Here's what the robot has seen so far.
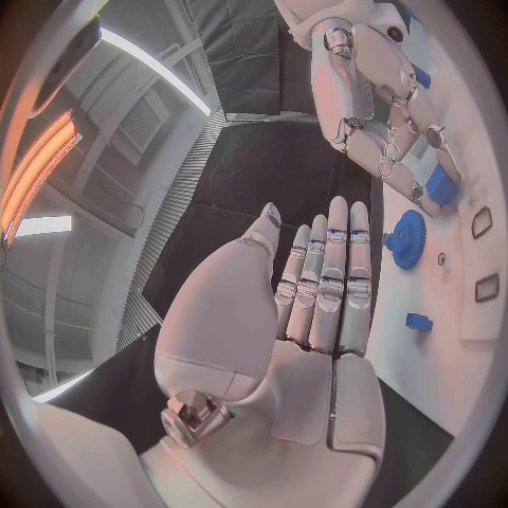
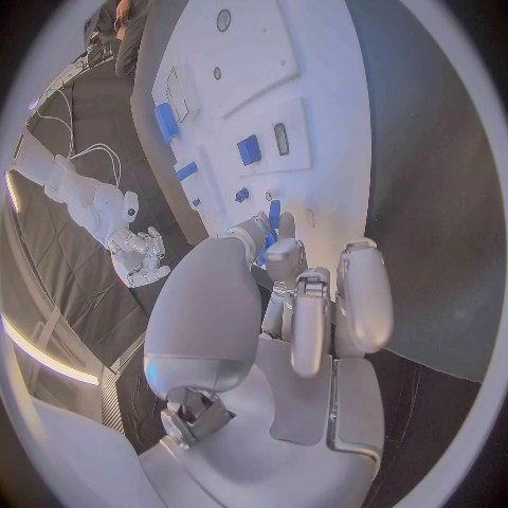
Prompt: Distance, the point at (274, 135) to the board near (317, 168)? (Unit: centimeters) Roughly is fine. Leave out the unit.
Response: 5

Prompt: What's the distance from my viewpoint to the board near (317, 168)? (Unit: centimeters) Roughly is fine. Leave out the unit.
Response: 12

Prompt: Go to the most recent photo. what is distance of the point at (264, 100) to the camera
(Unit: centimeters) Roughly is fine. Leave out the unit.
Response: 11

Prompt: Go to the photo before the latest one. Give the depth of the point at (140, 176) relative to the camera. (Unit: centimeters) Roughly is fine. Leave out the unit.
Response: 127

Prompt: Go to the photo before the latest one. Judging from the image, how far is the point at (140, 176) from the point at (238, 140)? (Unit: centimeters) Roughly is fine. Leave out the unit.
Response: 121

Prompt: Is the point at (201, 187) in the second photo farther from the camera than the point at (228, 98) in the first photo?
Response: No.

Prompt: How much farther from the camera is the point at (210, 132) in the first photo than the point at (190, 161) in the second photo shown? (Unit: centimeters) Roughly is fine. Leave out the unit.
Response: 106

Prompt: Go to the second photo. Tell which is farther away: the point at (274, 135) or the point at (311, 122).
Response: point at (274, 135)

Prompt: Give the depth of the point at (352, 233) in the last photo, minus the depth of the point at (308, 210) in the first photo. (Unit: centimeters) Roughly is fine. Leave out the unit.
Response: -60

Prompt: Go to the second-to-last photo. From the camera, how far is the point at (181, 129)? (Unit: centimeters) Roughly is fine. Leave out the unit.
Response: 138

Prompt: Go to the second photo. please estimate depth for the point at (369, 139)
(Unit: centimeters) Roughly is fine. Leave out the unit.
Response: 7

